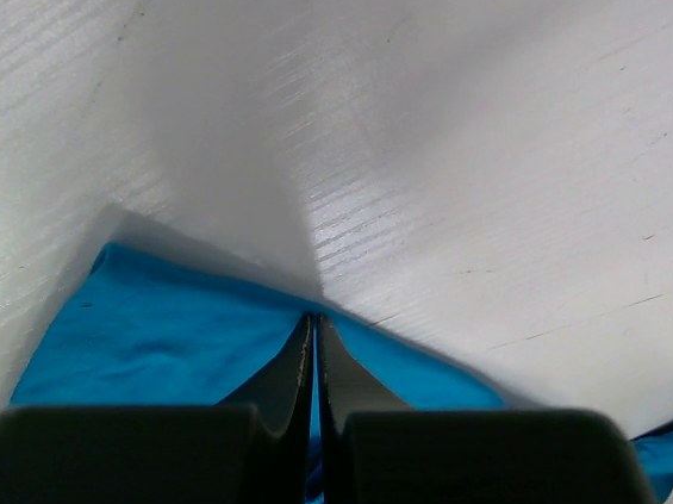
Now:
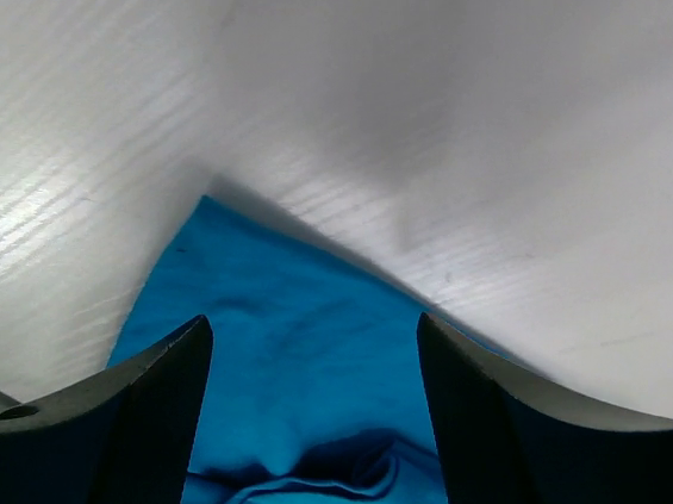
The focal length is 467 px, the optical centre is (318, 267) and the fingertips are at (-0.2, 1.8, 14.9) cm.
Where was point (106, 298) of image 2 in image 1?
out of view
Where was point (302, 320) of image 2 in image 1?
[233, 353]
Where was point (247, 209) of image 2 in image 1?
[158, 249]
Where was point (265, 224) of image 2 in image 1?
[180, 263]
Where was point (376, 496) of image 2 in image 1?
out of view
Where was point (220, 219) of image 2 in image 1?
[130, 267]
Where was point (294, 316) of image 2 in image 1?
[225, 351]
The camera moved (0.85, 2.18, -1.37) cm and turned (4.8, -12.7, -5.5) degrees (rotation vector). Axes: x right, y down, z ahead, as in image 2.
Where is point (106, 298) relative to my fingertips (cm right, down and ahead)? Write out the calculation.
Same point in image 1: out of view, so can't triangulate
Estimated depth ≈ 17.2 cm
Right of the camera = (x - centre x) · depth / focal length = (106 - 318) · 17.2 / 467 = -7.8 cm
Down from the camera = (y - centre y) · depth / focal length = (298 - 267) · 17.2 / 467 = 1.1 cm
Offset = (right, down, depth) - fingertips = (-7.8, 1.1, 17.2) - (-0.2, 1.8, 14.9) = (-7.6, -0.7, 2.3) cm
Would closing now pinch that exact spot? no
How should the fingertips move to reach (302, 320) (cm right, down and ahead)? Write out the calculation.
Same point in image 1: (233, 353)
Lens distortion: small
Corrected for the turn = (233, 353) rotated by (-4.8, 12.7, 5.5) degrees = (327, 389)
Disparity in y = 389 - 320 = 69 px
Pixels from centre = 389 - 267 = 122 px
Depth = (focal length · move down - pixels from centre · move ahead) / disparity = (467 · 2.18 - 122 · (-1.37)) / 69 = (1018.06 - (-167.14)) / 69 = 1185.2 / 69 = 17.2 cm
Right of the camera = (x - centre x) · depth / focal length = (302 - 318) · 17.2 / 467 = -0.6 cm
Down from the camera = (y - centre y) · depth / focal length = (320 - 267) · 17.2 / 467 = 2.0 cm
Offset = (right, down, depth) - fingertips = (-0.6, 2.0, 17.2) - (-0.2, 1.8, 14.9) = (-0.4, 0.2, 2.3) cm
Would closing now pinch that exact spot? no
